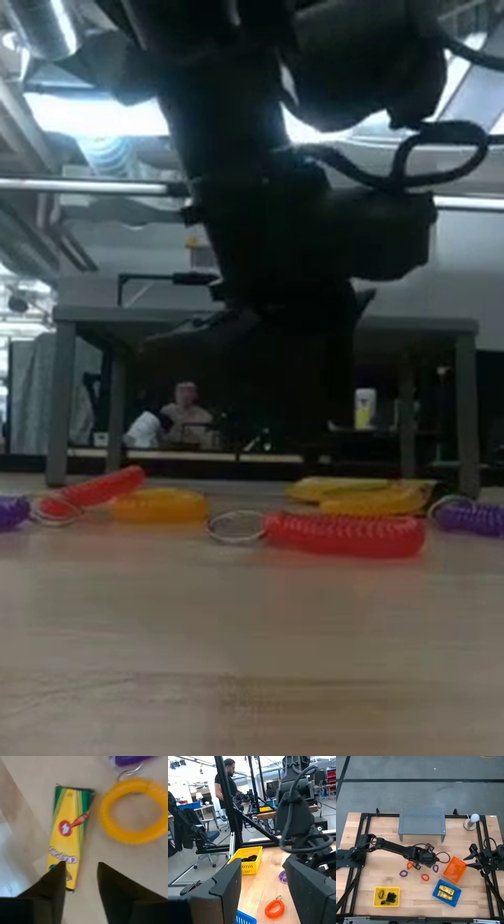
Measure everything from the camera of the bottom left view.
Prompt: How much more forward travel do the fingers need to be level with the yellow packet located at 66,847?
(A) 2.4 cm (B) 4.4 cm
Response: B

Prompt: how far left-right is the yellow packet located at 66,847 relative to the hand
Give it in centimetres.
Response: 1.0 cm left

